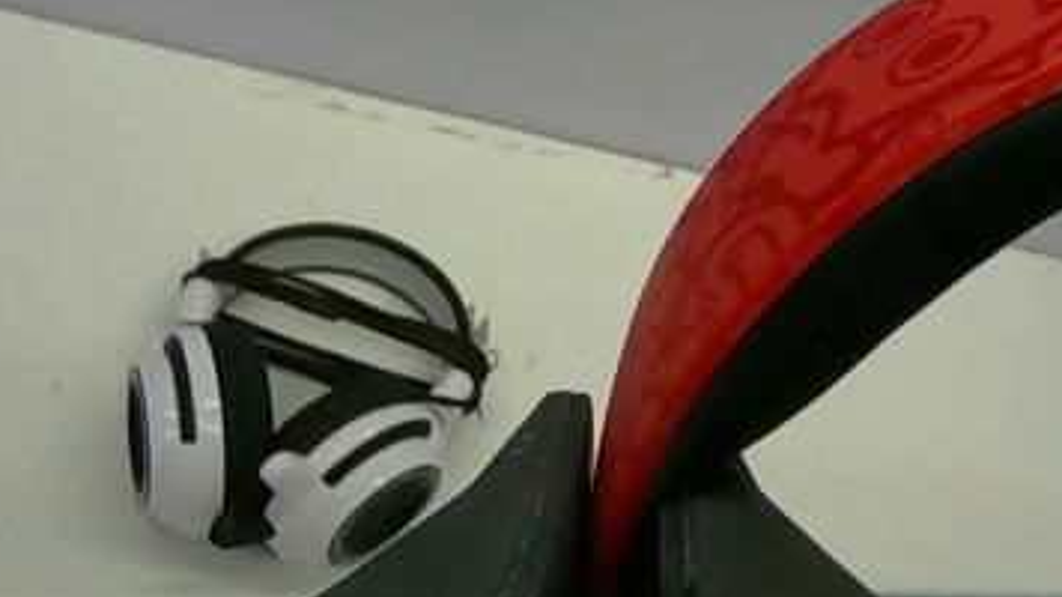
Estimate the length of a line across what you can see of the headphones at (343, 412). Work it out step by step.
True span ≈ 13.4 cm
Edge pixels: (171, 332), (438, 456)
Span in the image = sqrt((438 - 171)^2 + (456 - 332)^2) = 294 px
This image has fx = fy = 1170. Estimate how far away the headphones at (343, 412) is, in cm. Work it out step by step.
Depth = focal length * true span / span in the image = 1170 * 13.4 / 294 = 53.3 cm
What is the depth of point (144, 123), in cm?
67.9
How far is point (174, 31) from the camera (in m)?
0.706
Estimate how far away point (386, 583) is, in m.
0.088
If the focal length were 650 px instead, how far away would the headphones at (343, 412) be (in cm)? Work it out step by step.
Depth = focal length * true span / span in the image = 650 * 13.4 / 294 = 29.6 cm
